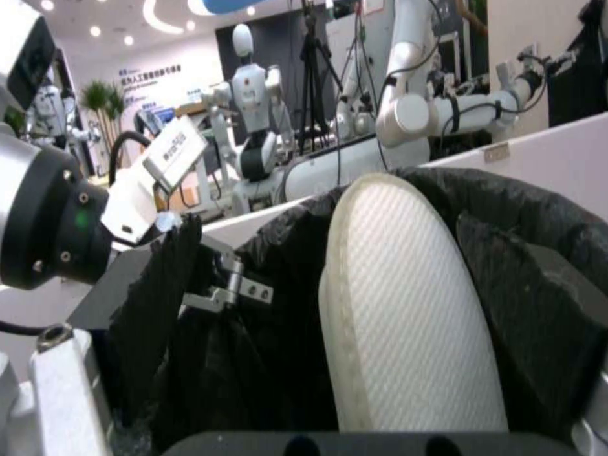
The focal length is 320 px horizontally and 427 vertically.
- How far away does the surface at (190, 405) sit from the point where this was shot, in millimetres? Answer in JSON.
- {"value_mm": 214}
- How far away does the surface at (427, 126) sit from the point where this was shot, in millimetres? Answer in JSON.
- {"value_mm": 796}
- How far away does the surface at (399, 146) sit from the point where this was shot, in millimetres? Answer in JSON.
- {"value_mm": 901}
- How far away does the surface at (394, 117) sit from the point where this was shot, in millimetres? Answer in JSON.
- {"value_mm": 787}
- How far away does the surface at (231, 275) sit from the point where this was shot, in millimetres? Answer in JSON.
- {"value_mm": 238}
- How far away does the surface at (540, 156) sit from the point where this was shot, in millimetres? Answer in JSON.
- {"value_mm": 529}
